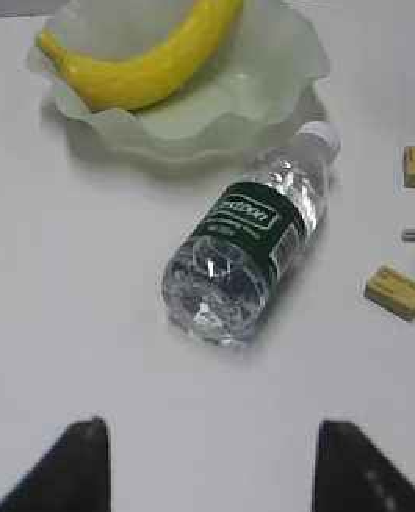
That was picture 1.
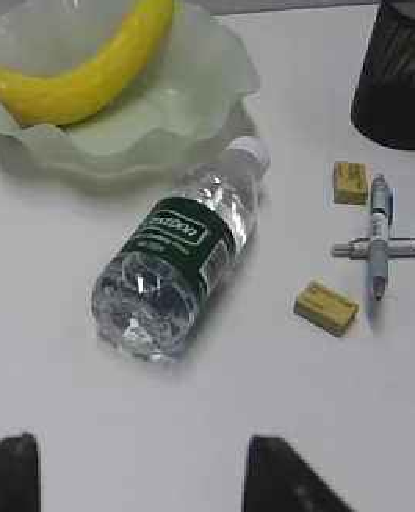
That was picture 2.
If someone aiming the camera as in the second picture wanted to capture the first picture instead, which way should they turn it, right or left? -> left
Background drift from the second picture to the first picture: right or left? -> right
